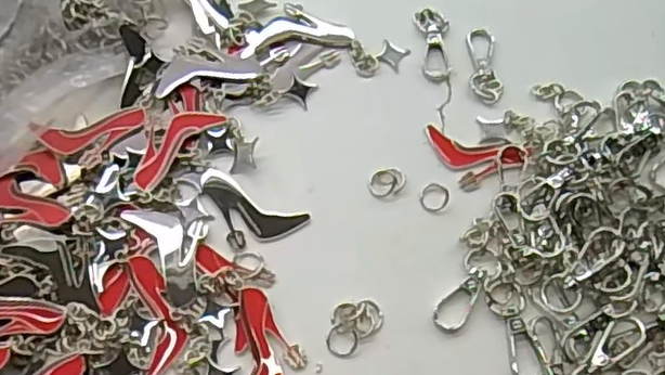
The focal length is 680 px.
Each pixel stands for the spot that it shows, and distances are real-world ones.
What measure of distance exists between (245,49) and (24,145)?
0.345 ft

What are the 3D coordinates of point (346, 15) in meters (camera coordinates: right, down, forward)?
(0.007, -0.084, 0.329)

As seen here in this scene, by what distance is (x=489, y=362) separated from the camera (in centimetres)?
26.1

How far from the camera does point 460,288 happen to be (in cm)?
27.2

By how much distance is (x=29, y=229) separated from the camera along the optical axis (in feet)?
0.88

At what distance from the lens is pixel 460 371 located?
0.26 meters

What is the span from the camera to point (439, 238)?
0.28 m

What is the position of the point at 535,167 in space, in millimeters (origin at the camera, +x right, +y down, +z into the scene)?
(87, -9, 291)

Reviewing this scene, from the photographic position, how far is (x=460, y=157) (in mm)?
297

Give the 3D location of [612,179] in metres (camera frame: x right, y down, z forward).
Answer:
(0.121, -0.004, 0.291)

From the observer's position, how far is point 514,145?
297 millimetres

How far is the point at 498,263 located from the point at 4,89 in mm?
222

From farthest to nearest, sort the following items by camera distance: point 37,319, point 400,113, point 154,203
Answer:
point 400,113
point 154,203
point 37,319

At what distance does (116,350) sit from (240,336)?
0.05m

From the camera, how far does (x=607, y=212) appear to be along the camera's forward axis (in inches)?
10.99

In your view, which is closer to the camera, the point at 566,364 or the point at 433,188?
the point at 566,364

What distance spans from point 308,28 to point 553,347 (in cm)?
18.0

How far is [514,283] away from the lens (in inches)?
10.76

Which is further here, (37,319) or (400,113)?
(400,113)

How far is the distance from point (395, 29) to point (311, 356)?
0.530ft

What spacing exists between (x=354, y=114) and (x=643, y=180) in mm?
131

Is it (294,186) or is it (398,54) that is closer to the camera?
(294,186)

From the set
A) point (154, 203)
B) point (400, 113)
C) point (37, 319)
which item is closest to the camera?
point (37, 319)
